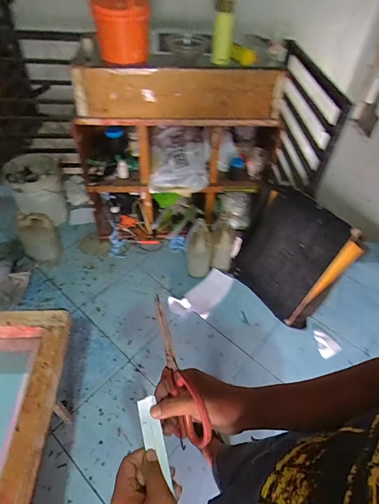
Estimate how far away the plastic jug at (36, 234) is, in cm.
165.8
